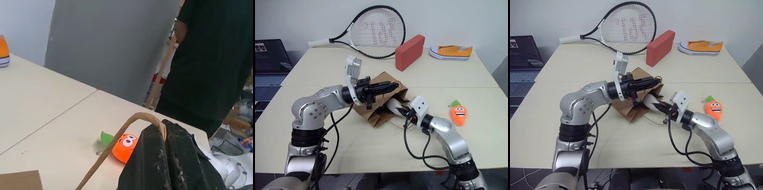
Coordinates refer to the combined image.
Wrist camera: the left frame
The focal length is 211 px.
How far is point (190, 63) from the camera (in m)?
0.893
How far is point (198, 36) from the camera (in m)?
0.867
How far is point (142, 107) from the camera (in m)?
0.713
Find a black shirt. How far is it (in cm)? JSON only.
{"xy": [225, 53], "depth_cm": 86.4}
